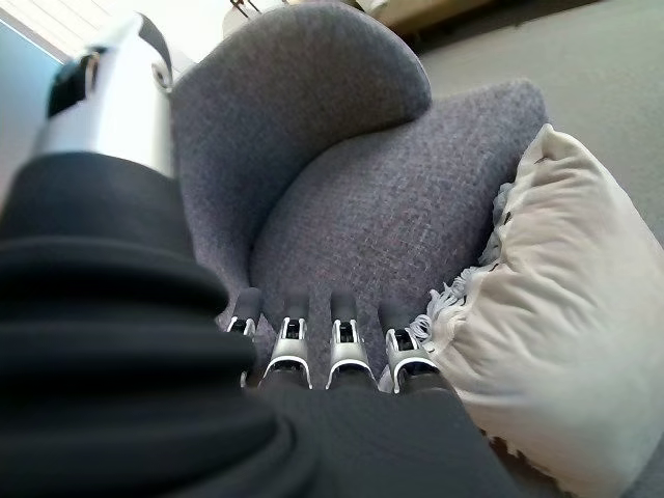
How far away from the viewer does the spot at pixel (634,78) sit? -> 82.7 centimetres
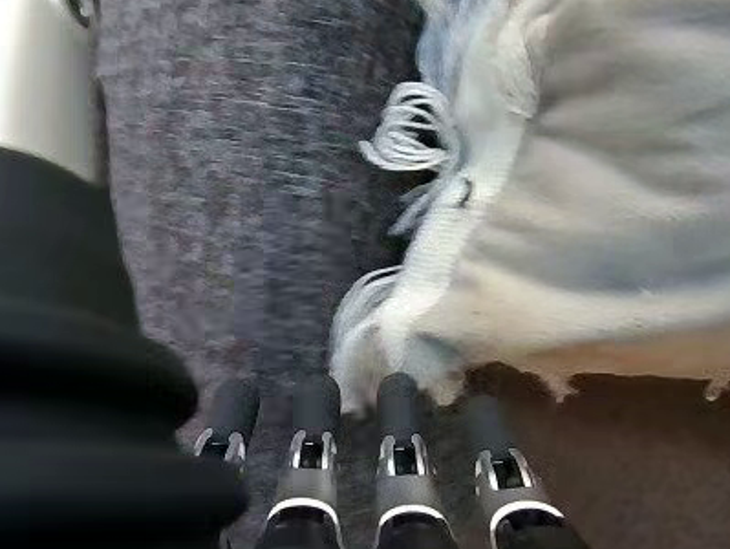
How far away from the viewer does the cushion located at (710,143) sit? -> 14.5 centimetres
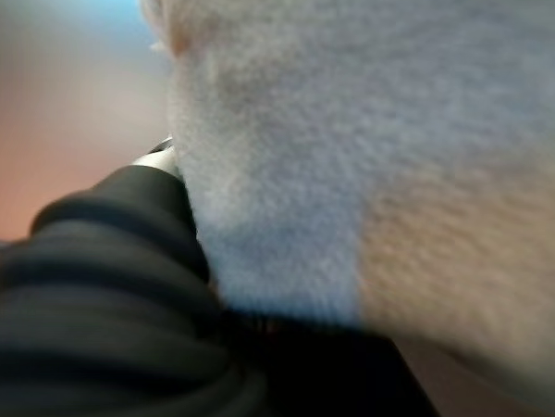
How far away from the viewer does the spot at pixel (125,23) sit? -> 56.7 centimetres
